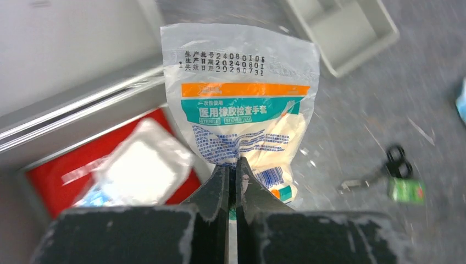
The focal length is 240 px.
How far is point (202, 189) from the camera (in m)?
0.093
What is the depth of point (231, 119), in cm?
13.0
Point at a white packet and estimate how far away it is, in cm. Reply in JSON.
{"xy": [242, 73], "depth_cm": 12.4}
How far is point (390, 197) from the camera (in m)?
0.412
